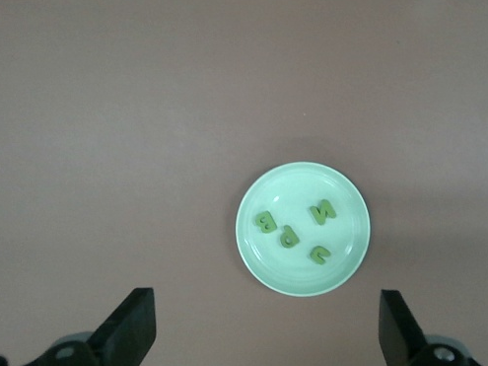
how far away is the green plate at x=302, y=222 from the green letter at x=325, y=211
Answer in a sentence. The actual distance between the green letter at x=325, y=211 and the green plate at x=302, y=222 is close to 4.0 cm.
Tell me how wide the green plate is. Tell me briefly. The green plate measures 20.0 cm across.
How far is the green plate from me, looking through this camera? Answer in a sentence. The green plate has a depth from the camera of 59.1 cm.
